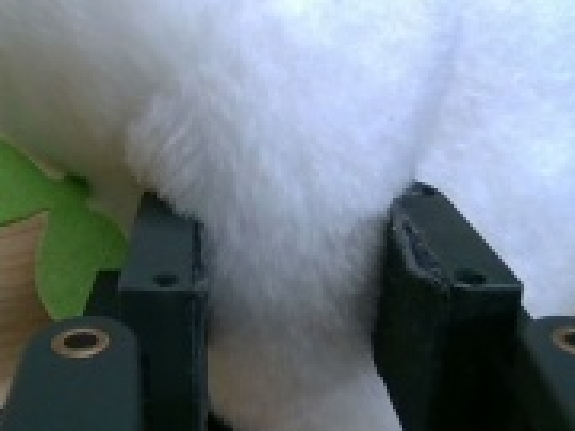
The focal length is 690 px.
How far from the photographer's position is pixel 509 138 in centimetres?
11.7

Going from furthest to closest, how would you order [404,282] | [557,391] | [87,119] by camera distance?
1. [87,119]
2. [404,282]
3. [557,391]

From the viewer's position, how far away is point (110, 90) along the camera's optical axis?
0.348ft

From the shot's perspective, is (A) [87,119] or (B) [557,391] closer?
(B) [557,391]

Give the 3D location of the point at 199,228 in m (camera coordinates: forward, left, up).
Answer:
(0.093, 0.012, -0.002)

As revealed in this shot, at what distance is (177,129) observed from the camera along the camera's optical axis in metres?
0.098

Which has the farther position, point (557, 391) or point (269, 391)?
point (269, 391)

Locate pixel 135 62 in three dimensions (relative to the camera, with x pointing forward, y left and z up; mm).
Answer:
(104, 23, 23)

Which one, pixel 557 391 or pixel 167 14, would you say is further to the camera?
pixel 167 14

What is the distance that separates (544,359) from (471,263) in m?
0.014

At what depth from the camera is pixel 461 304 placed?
7.5cm

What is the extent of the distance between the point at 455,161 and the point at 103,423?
0.076 metres

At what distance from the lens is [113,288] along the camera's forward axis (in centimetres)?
9.1

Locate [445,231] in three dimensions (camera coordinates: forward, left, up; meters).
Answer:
(0.086, -0.019, -0.002)

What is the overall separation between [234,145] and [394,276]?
2.8 cm

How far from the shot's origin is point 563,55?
11.7 centimetres

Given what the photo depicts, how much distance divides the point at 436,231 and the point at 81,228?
6.6 cm

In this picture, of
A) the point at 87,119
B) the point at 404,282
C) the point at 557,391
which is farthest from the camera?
the point at 87,119

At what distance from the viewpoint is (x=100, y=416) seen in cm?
6.0

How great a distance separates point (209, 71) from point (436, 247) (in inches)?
1.69

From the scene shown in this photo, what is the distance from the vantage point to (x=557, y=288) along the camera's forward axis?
0.371 ft

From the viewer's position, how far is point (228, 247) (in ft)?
0.305
